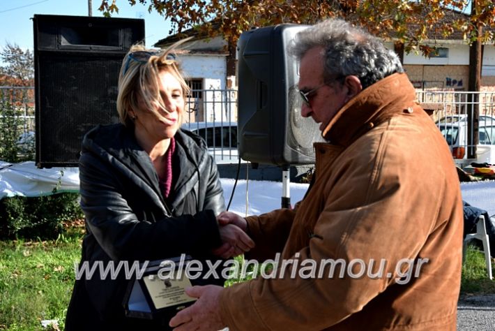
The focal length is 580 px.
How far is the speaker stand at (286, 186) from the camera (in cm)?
493.4
